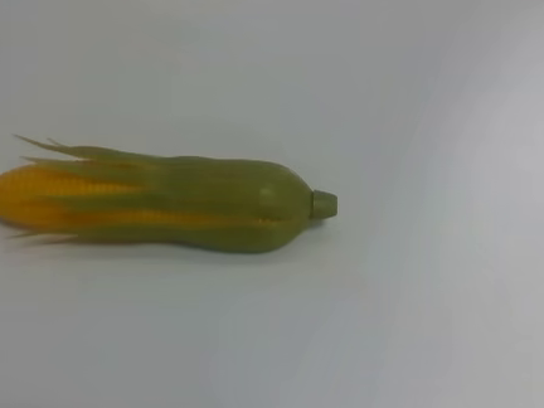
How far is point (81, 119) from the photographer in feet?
1.652

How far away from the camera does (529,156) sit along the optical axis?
1.587ft

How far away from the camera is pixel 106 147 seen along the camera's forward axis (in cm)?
48.8

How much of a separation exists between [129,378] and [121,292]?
2.03 inches

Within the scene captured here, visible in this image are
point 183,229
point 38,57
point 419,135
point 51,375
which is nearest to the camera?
point 51,375

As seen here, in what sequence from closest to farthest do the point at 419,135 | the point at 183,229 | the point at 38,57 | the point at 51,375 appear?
the point at 51,375, the point at 183,229, the point at 419,135, the point at 38,57

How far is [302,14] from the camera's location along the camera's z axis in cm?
56.6

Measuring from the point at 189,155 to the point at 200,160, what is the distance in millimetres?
50

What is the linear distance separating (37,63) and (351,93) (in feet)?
0.711

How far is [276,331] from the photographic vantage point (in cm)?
41.1

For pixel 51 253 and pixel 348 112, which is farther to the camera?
pixel 348 112

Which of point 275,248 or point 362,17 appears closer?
point 275,248

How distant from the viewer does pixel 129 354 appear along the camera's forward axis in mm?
403

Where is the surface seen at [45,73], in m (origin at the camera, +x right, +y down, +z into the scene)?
(-0.153, -0.088, 0.528)

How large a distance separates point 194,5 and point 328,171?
18.2cm

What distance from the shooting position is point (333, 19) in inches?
22.17

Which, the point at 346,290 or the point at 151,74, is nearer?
the point at 346,290

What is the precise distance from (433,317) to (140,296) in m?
0.161

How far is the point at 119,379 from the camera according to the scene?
15.55 inches

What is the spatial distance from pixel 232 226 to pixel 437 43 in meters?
0.225

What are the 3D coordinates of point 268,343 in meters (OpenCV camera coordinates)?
(-0.002, 0.074, 0.407)

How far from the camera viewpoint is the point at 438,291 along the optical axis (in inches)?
16.76

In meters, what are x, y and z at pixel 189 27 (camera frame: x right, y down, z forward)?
(-0.059, -0.127, 0.557)
